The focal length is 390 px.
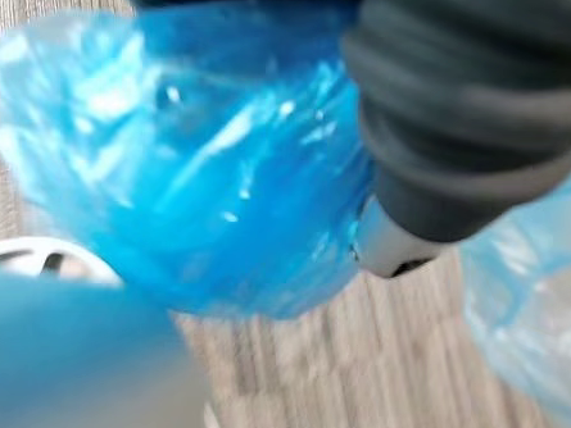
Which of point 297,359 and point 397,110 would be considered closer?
point 397,110

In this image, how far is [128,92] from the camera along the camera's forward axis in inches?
3.53

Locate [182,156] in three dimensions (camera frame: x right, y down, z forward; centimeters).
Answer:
(-2.3, -1.3, 9.1)

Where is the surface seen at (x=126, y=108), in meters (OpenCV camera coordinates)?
(-0.035, -0.023, 0.091)

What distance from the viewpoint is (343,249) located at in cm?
10.8

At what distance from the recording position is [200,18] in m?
0.08

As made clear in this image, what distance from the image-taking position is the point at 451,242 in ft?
0.27

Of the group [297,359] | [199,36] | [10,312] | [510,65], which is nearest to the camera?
[510,65]

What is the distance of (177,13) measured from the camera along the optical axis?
8.2cm

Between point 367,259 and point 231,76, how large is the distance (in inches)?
2.23

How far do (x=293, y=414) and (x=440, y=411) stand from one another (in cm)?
31.3

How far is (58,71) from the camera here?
0.10m

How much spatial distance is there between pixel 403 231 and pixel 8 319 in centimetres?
15.0

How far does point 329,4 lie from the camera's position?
8.0 cm

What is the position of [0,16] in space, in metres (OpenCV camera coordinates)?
(-0.383, -0.267, 0.574)

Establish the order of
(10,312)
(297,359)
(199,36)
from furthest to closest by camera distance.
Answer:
1. (297,359)
2. (10,312)
3. (199,36)

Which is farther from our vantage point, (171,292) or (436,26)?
(171,292)

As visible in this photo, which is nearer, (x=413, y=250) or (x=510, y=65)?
(x=510, y=65)

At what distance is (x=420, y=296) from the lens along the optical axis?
75.3 centimetres

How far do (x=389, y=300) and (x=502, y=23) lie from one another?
72.3 centimetres

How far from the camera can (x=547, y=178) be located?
61 mm
